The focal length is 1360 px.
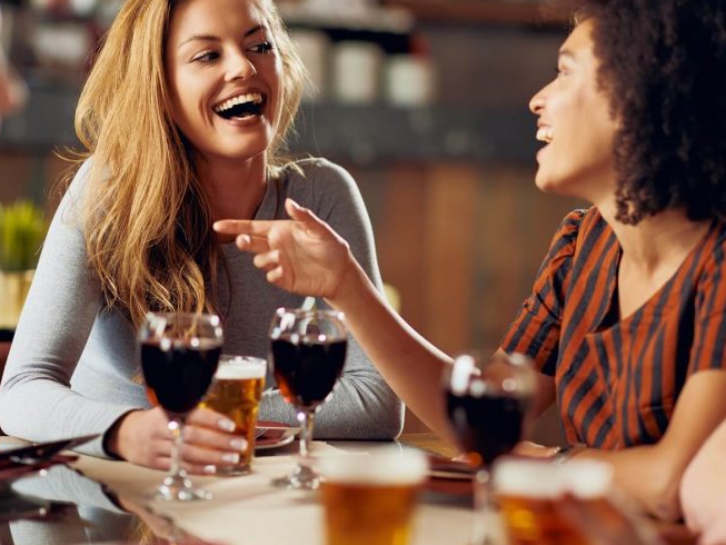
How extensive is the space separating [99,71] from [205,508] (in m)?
1.12

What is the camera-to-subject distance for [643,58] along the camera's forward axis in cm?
169

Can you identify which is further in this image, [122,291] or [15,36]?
[15,36]

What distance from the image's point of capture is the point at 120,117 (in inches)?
86.5

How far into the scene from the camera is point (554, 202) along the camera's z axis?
587 centimetres

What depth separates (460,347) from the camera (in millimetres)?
5933

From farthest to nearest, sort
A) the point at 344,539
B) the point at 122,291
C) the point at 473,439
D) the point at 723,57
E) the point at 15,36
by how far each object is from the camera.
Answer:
1. the point at 15,36
2. the point at 122,291
3. the point at 723,57
4. the point at 473,439
5. the point at 344,539

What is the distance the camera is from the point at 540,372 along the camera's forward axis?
6.48 feet

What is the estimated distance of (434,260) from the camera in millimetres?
5825

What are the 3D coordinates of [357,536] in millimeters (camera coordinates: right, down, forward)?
(-4, 191, 987)

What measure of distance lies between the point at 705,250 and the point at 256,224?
0.57 m

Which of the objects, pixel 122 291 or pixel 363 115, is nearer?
pixel 122 291

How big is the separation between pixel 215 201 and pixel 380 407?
512 millimetres

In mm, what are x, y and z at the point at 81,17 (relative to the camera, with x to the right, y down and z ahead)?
(-1141, -1035, 5497)

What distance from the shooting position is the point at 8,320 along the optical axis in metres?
3.20

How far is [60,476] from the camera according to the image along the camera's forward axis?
4.83 feet

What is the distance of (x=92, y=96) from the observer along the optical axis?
2.25 meters

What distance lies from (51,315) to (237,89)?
50cm

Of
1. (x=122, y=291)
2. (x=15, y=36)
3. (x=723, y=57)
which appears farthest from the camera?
(x=15, y=36)

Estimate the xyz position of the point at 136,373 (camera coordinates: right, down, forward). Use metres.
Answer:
(-0.35, 0.15, 2.08)

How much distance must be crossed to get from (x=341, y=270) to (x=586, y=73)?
0.41 meters

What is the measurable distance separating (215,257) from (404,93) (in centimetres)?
377
